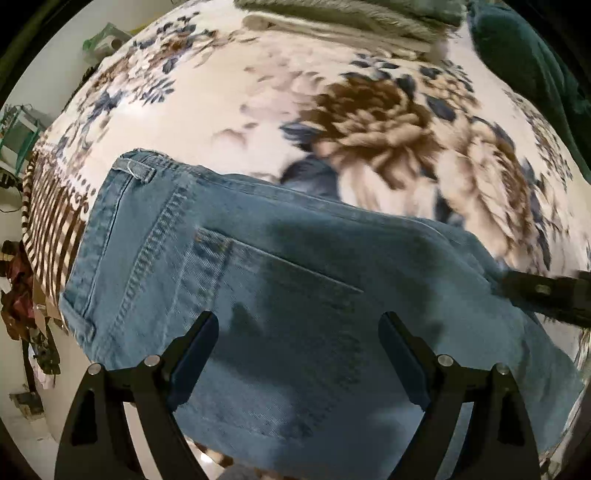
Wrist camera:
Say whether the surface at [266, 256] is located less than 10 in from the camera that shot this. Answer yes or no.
Yes
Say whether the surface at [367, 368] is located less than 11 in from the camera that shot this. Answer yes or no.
Yes
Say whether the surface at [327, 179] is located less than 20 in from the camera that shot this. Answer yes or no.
Yes
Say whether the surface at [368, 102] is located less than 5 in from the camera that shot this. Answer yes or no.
No
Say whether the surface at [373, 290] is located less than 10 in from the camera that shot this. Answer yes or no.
Yes
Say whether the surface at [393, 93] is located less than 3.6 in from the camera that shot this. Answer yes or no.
No
